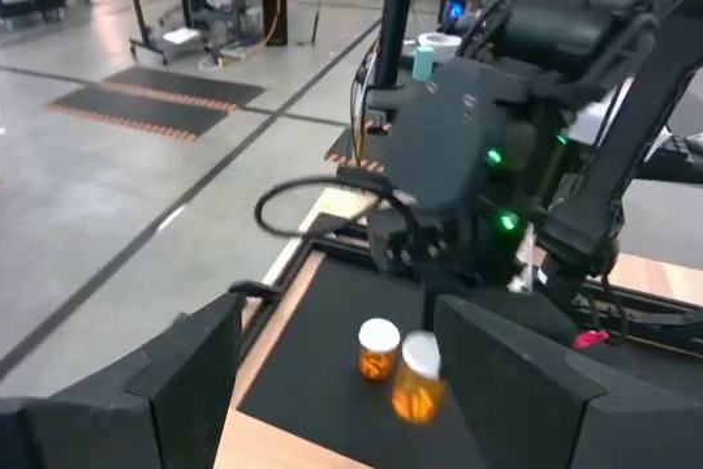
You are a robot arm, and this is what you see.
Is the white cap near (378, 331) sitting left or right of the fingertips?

right

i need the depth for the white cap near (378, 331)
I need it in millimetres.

490

